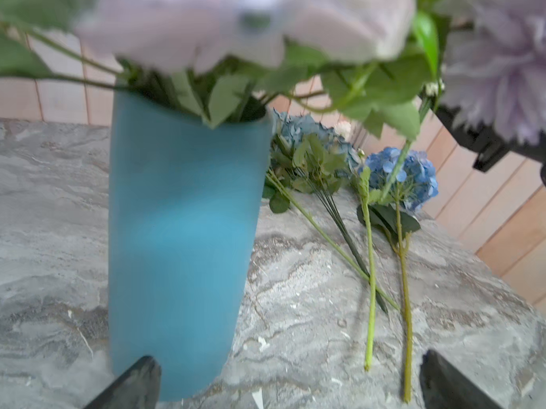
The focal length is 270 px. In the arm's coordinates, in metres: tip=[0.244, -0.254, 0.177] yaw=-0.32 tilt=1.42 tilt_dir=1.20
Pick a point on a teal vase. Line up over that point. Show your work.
Teal vase: at (188, 172)
Going straight down, the gripper lands: below the image
Offset right in the image ~ -0.051 m
Offset up in the image ~ 0.053 m
Image right, in the arm's axes = (cos(yaw), sin(yaw)) = (cos(-0.32), sin(-0.32)) = (0.949, -0.315)
Image up, in the arm's axes = (-sin(yaw), cos(yaw)) = (0.315, 0.949)
Move = offset right * image right + offset up * image up = -0.051 * (0.949, -0.315) + 0.053 * (0.315, 0.949) = (-0.032, 0.066) m
Target = tip + move = (0.244, -0.254) + (-0.032, 0.066) = (0.212, -0.188) m
Distance to move = sqrt((-0.032)**2 + 0.066**2) = 0.073 m
Lined up already (within 0.02 m)? 0.073 >= 0.02, so no
